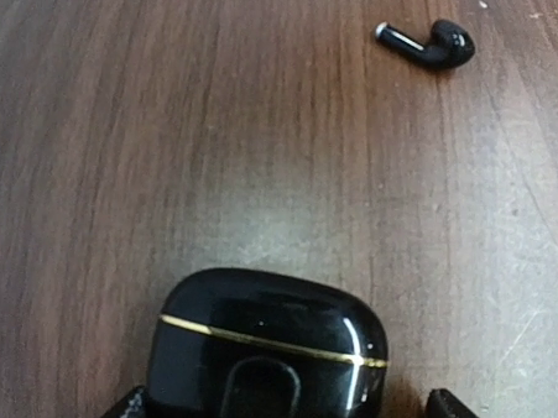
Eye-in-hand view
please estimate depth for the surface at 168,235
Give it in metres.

about 0.110 metres

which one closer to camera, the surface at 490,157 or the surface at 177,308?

the surface at 177,308

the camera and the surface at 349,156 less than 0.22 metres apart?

yes

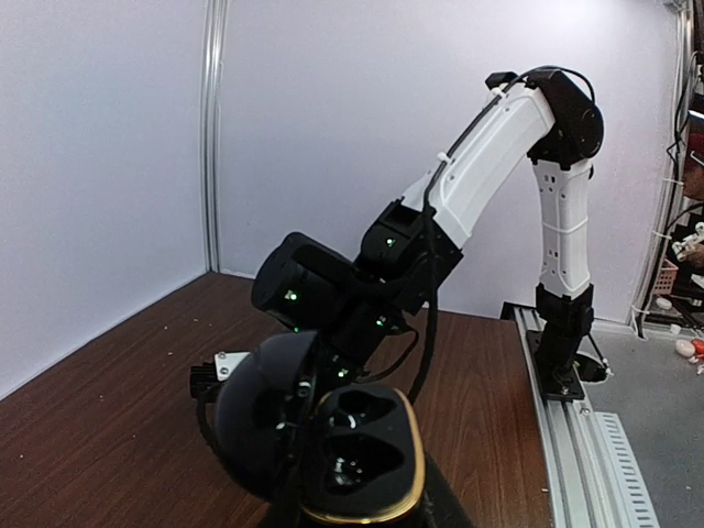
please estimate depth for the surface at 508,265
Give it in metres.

about 0.736 metres

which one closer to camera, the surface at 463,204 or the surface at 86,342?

the surface at 463,204

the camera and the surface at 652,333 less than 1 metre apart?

yes

